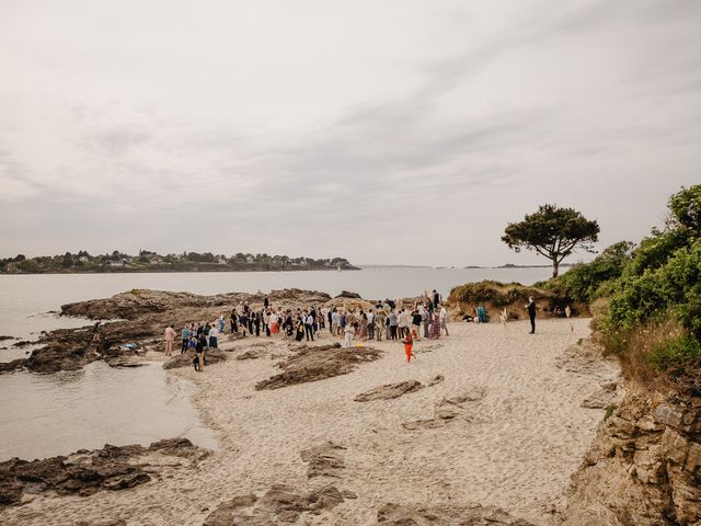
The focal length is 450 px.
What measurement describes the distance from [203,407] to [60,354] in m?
16.8

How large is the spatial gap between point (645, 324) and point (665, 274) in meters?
1.33

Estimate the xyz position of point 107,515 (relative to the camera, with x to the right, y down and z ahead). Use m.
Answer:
(-5.11, 5.32, 9.53)

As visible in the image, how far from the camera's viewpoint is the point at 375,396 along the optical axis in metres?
16.4

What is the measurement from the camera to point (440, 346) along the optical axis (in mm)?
23859

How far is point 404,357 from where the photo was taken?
22078 millimetres

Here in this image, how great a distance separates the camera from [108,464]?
40.3ft

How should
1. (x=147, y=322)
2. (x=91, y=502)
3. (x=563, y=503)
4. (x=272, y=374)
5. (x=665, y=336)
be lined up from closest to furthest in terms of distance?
(x=665, y=336), (x=563, y=503), (x=91, y=502), (x=272, y=374), (x=147, y=322)

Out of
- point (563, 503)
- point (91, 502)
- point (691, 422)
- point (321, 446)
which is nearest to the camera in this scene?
point (691, 422)

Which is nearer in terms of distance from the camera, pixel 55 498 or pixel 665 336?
pixel 665 336

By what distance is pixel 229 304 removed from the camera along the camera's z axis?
61.7 m

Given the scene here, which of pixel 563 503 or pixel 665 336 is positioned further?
pixel 563 503

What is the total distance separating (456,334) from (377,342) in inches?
192

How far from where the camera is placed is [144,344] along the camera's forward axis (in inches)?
1372

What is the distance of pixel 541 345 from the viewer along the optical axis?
22.0 meters

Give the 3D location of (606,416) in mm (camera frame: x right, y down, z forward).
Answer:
(4464, 2686, 7898)

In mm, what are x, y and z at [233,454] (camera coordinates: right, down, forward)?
(-3291, 5392, 12766)

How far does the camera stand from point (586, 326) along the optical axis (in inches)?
1071

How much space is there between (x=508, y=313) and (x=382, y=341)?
1128 cm

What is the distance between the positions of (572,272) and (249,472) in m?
30.1

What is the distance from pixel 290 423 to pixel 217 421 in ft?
10.2

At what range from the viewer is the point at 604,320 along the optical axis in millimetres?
12305

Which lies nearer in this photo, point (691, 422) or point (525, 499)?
point (691, 422)
